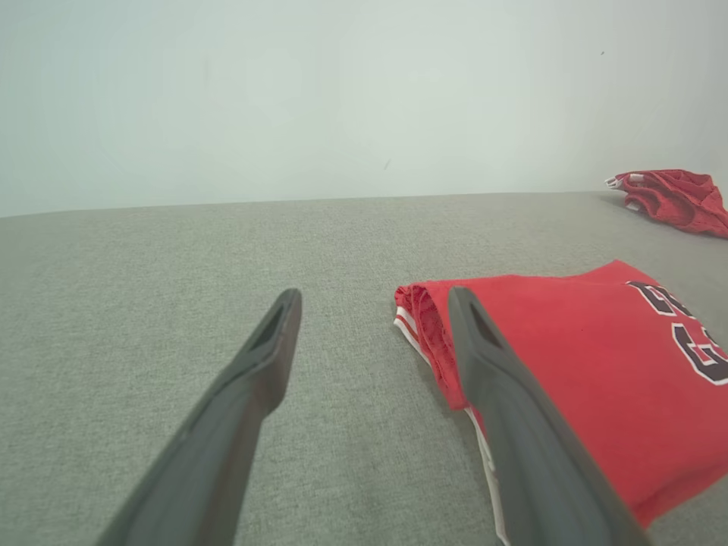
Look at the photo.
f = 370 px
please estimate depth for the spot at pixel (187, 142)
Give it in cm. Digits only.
56.5

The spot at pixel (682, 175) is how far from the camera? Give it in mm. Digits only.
461

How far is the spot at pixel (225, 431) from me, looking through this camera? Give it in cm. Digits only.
6.7

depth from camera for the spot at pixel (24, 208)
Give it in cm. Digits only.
54.9

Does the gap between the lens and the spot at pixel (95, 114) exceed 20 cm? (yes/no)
Yes.

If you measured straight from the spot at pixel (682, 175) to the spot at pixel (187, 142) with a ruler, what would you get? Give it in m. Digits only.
0.688

